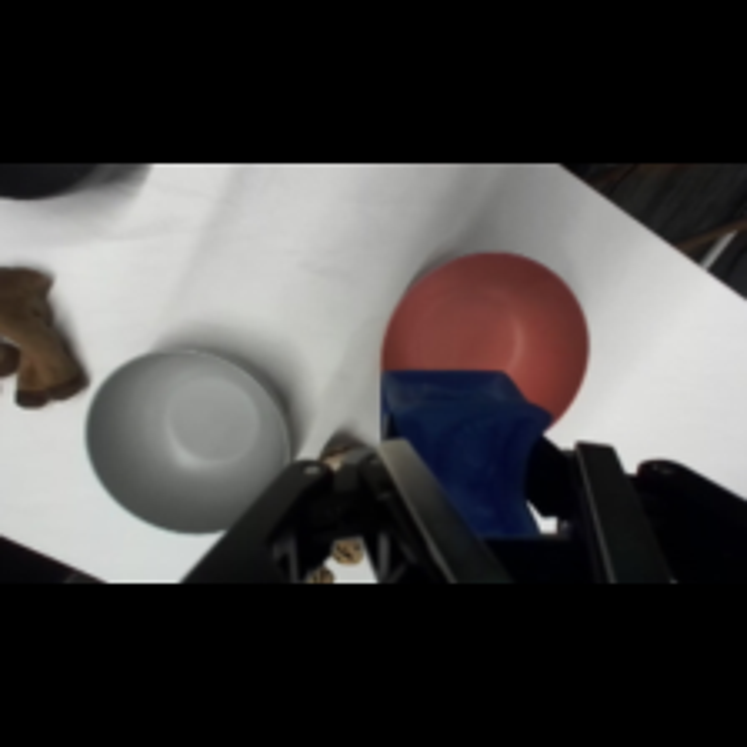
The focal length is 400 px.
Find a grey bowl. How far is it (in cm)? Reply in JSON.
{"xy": [185, 441], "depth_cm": 40.1}
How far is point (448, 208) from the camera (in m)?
0.361
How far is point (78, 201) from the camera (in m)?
0.353
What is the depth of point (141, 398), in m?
0.374
